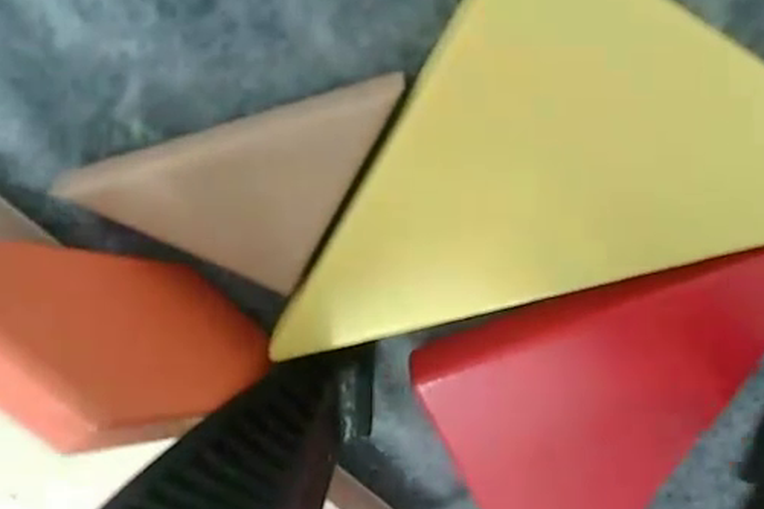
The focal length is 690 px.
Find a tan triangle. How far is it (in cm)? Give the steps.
Location: (246, 192)
Endpoints: (223, 124), (274, 288)
Size in the image = sqrt((274 - 223)^2 + (288 - 124)^2) = 172 px
True size ≈ 2.6 cm
Distance from the camera = focal length * true size / size in the image = 690 * 2.6 / 172 = 10.4 cm
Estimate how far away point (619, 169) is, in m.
0.095
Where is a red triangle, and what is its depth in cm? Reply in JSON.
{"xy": [568, 403], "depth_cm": 11.3}
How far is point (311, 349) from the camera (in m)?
0.110
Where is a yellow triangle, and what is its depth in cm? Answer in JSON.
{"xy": [589, 139], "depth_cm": 9.3}
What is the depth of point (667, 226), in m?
0.099
